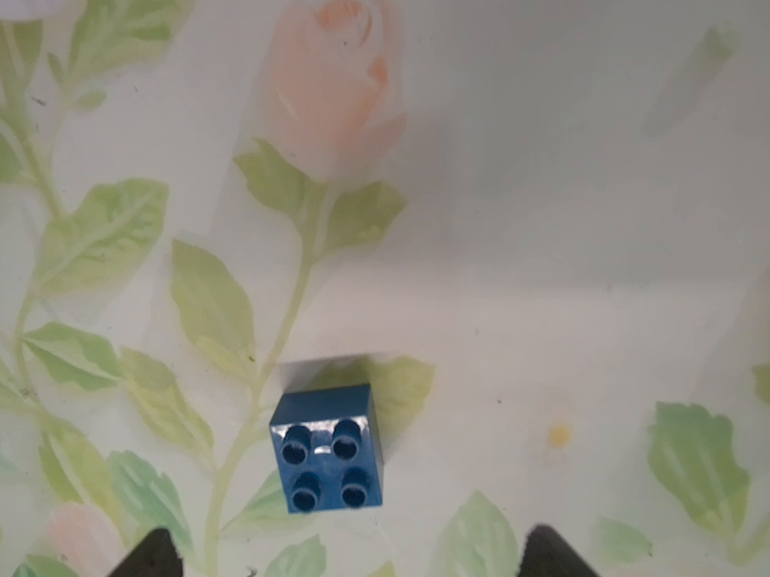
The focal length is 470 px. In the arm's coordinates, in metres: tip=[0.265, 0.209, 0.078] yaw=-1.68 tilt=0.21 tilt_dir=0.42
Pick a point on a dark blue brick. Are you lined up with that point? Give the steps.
Dark blue brick: at (329, 456)
Spot straight below the gripper: (373, 387)
Offset right in the picture: about -0.012 m
Offset up in the picture: about -0.015 m
Picture right, in the arm's axes = (cos(yaw), sin(yaw)) = (cos(-1.68), sin(-1.68)) = (-0.109, -0.994)
Picture up, in the arm's axes = (-sin(yaw), cos(yaw)) = (0.994, -0.109)
Move = offset right * picture right + offset up * picture up = -0.012 * (-0.109, -0.994) + (-0.015) * (0.994, -0.109) = (-0.014, 0.014) m
Target = tip + move = (0.265, 0.209) + (-0.014, 0.014) = (0.251, 0.223) m
Length of the move = sqrt((-0.014)^2 + 0.014^2) = 0.01980 m
Lined up (within 0.02 m)? 0.01980 < 0.02, so yes
